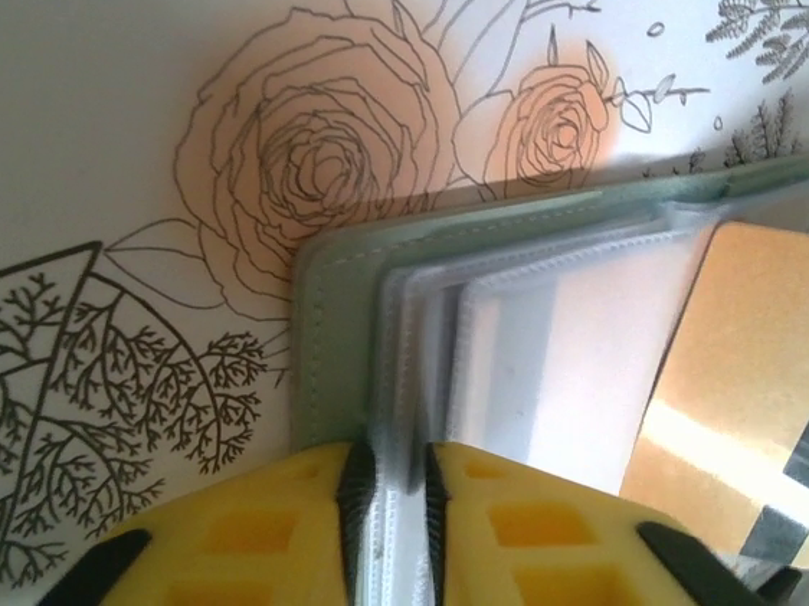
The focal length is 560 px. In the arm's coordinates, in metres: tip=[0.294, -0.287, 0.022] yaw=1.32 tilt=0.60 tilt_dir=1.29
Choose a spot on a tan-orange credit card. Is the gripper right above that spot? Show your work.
Tan-orange credit card: pixel (737, 446)
Going straight down, the gripper lands at: (392, 466)
Offset right in the image ≈ 0.082 m
Offset up in the image ≈ -0.025 m (as if seen from straight overhead; perspective puts the point's pixel above the landing spot)
Image right, in the arm's axes = (cos(yaw), sin(yaw)) = (cos(1.32), sin(1.32)) = (0.248, 0.969)
Image up, in the arm's axes = (-sin(yaw), cos(yaw)) = (-0.969, 0.248)
Move = offset right * image right + offset up * image up = 0.082 * (0.248, 0.969) + (-0.025) * (-0.969, 0.248) = (0.045, 0.073) m
Target = tip + move = (0.294, -0.287) + (0.045, 0.073) = (0.339, -0.214) m
Length of the move = sqrt(0.045^2 + 0.073^2) = 0.086 m
Lined up (within 0.02 m)? 0.086 >= 0.02, so no
